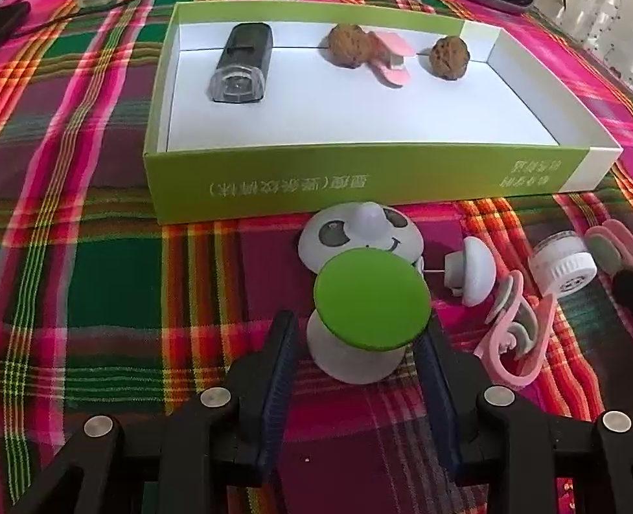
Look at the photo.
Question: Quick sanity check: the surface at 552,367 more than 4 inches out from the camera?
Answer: yes

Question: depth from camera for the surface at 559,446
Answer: Roughly 2.4 inches.

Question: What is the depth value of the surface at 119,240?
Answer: Roughly 5.6 inches.

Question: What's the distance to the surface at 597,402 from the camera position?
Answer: I'd estimate 4.9 inches.

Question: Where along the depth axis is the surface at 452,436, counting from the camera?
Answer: That's 2.8 inches.

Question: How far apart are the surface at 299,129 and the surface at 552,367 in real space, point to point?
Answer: I get 6.2 inches.

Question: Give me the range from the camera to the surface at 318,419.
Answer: It's roughly 4.6 inches from the lens.

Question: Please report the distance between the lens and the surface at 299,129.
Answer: Estimated at 7.4 inches.

